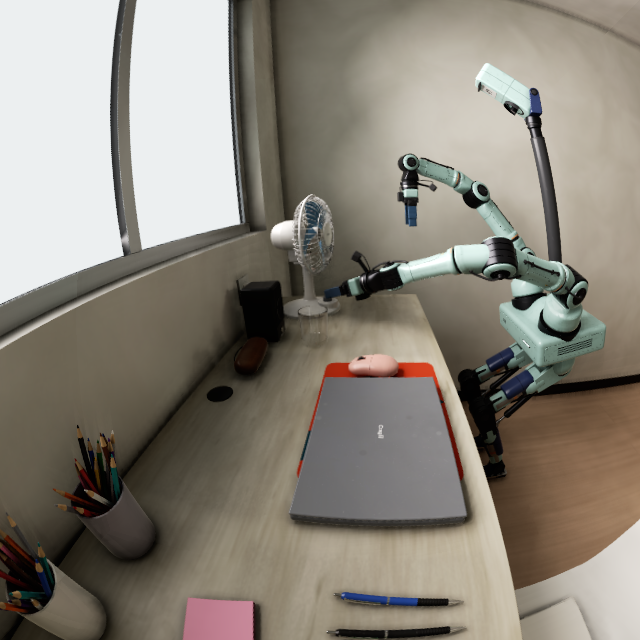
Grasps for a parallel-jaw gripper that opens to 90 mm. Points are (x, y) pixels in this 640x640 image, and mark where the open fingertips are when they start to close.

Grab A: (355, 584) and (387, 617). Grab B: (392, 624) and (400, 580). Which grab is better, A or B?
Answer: B

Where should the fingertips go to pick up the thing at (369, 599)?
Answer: [[397, 615], [400, 589]]

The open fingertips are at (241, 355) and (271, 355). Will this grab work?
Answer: Yes

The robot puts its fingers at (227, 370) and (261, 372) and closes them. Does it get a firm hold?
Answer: No

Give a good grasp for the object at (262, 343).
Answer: [[232, 369], [268, 361]]

